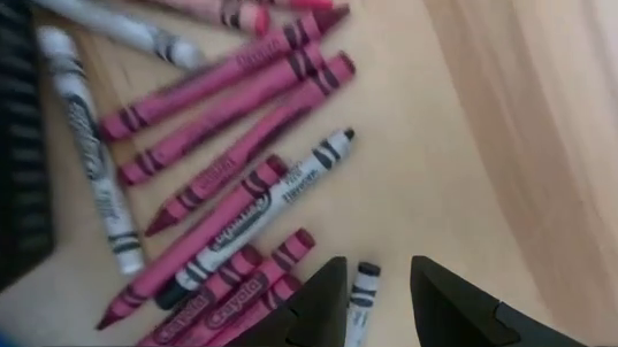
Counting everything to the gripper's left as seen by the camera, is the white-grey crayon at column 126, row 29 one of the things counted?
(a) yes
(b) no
a
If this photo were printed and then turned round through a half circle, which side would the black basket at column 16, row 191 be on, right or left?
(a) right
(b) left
a
